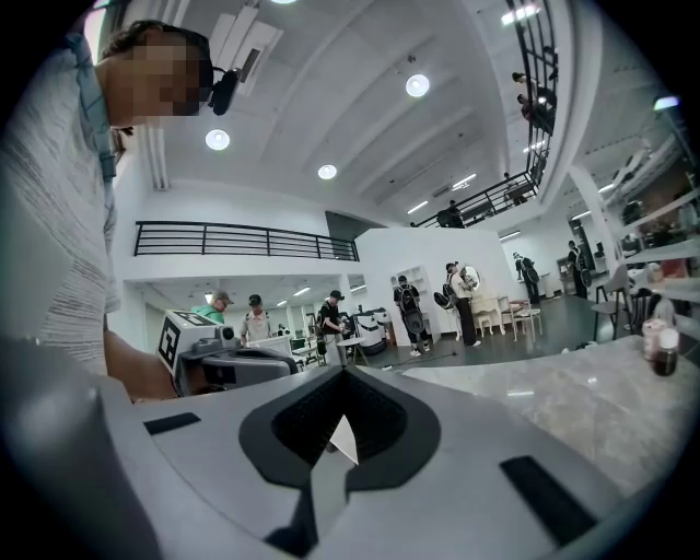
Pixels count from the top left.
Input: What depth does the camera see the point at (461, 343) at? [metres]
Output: Roughly 2.74 m from the viewpoint.
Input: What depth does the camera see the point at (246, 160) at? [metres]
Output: Roughly 3.53 m from the viewpoint.
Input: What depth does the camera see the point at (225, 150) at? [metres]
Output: Roughly 3.02 m from the viewpoint.
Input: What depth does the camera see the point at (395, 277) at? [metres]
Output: Roughly 4.23 m from the viewpoint.
